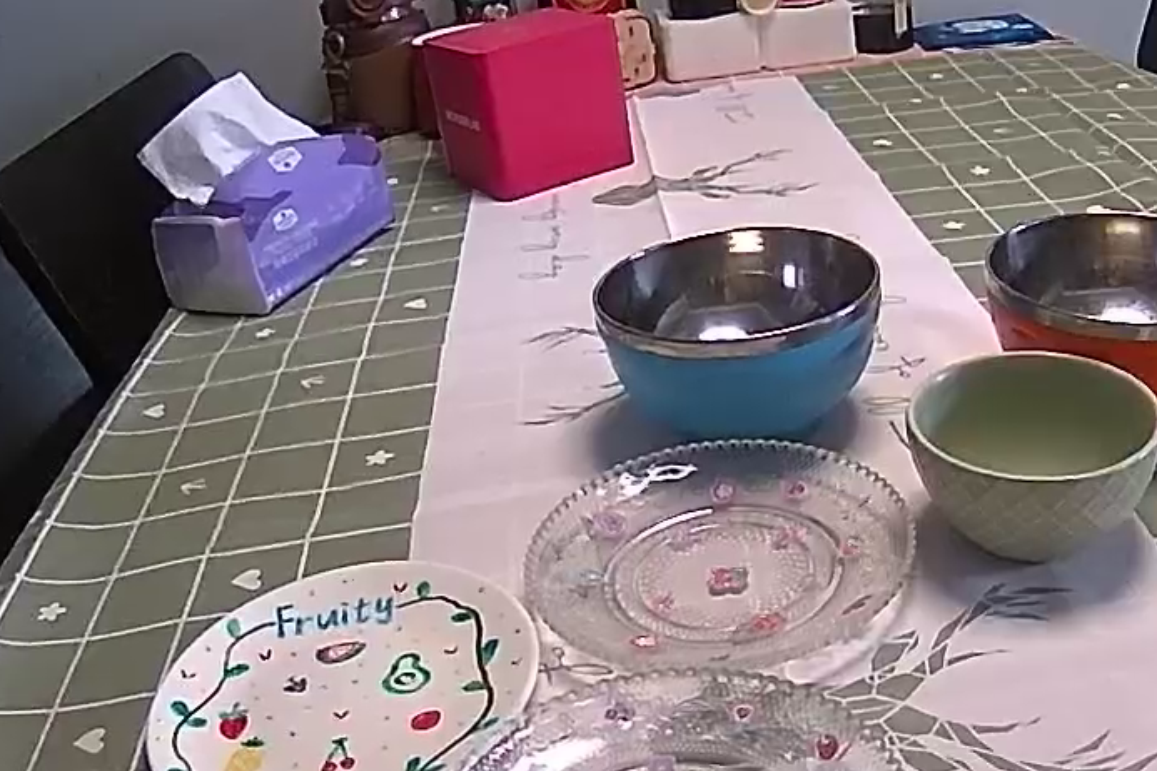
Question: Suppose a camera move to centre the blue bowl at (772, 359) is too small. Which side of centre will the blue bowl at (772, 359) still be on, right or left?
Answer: Right

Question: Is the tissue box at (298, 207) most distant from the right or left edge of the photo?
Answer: Right

